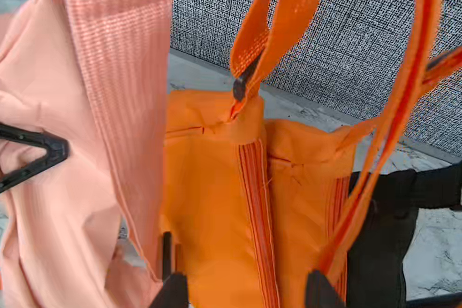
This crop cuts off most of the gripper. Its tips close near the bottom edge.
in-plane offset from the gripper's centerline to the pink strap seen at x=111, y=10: 4.4 cm to the left and 7.1 cm up
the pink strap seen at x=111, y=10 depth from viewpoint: 9.9 cm
